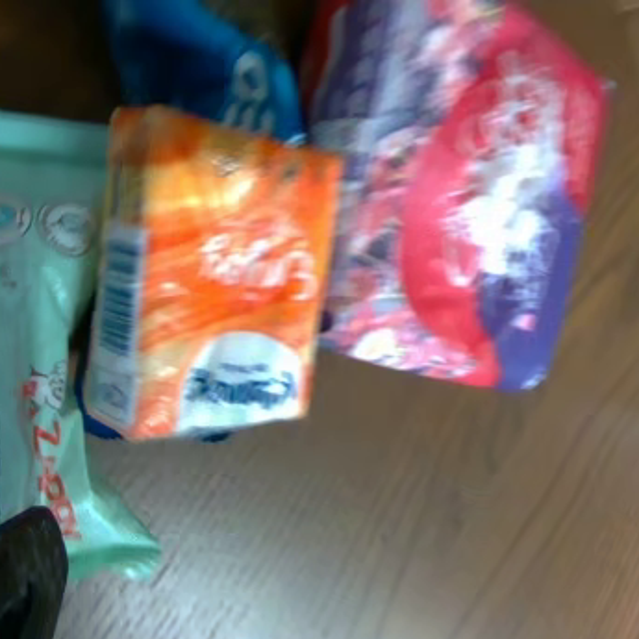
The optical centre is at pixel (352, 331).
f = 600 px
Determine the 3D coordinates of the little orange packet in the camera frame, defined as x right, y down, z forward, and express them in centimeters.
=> (-3.0, -3.0, 13.5)
